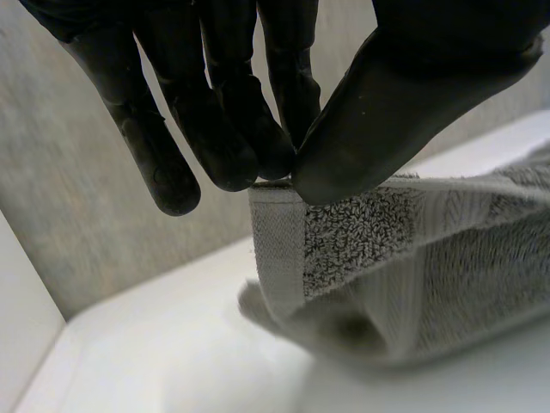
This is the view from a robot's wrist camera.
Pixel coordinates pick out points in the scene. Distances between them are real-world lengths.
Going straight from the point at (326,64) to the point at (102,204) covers 51.2 centimetres.
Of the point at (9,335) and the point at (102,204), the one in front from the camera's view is the point at (9,335).
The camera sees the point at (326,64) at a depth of 68.8 centimetres.
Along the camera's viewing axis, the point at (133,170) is 60.9 centimetres out.
